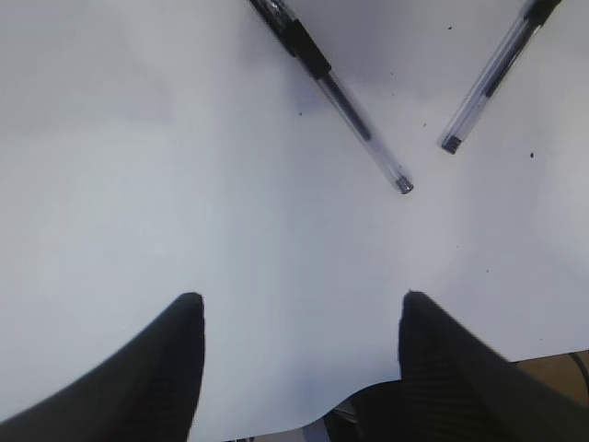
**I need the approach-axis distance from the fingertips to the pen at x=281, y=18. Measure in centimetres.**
14.4

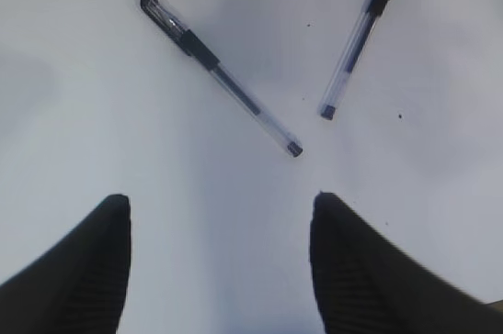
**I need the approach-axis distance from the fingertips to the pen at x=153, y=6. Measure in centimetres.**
20.1

